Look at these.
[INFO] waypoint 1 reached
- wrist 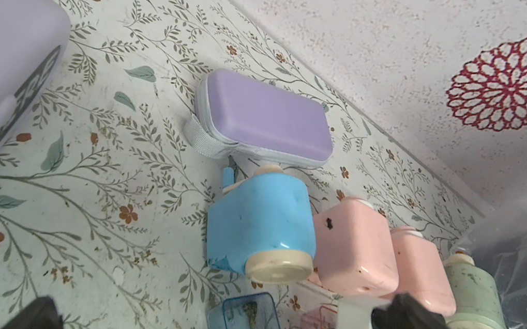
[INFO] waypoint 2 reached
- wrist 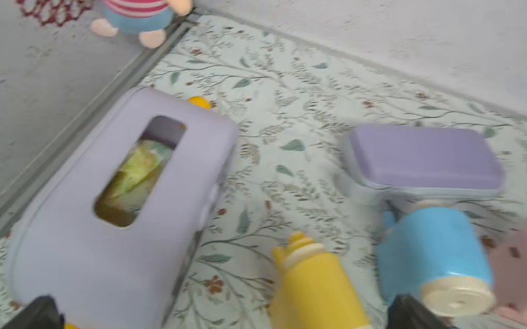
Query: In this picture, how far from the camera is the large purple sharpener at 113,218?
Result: Around 240 millimetres.
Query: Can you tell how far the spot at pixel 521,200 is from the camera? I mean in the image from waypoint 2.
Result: Around 433 millimetres.
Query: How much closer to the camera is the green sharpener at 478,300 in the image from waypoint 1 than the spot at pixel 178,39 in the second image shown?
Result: 157 millimetres.
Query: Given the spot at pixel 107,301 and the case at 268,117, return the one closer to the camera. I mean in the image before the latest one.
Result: The spot at pixel 107,301.
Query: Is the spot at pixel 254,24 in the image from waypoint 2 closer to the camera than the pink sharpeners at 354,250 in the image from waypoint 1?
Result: No.
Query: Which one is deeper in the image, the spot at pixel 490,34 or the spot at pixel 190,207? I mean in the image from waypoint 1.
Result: The spot at pixel 490,34.
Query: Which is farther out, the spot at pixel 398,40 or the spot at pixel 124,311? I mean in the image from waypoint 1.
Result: The spot at pixel 398,40.
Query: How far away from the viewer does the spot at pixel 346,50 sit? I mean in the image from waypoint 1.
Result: Around 545 millimetres.
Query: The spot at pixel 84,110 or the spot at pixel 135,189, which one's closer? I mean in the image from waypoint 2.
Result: The spot at pixel 135,189.
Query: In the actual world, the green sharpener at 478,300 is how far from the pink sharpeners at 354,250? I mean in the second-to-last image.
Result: Around 167 millimetres.
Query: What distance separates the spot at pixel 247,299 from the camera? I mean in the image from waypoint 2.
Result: Around 317 millimetres.
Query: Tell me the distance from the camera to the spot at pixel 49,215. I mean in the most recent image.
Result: Around 217 millimetres.
